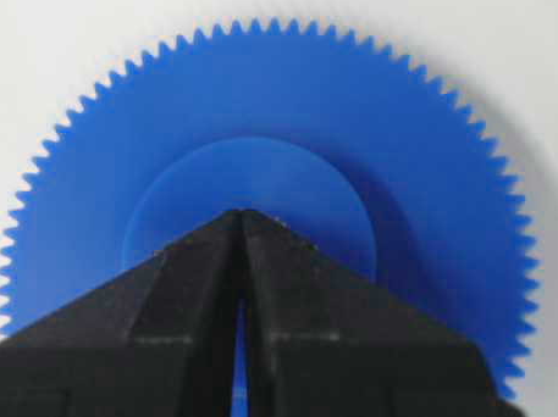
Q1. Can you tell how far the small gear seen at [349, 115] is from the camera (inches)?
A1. 6.7 in or so.

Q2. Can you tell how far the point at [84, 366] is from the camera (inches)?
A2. 3.2 in or so.

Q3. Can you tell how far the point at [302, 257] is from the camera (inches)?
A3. 4.7 in or so.

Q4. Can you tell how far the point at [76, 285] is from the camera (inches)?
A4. 6.7 in or so.

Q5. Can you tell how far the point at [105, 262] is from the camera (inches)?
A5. 6.7 in or so.

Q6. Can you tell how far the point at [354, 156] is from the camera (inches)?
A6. 6.7 in or so.

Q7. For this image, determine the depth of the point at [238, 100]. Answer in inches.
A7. Roughly 6.8 in from the viewpoint.

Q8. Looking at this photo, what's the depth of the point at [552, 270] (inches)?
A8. I'd estimate 6.9 in.

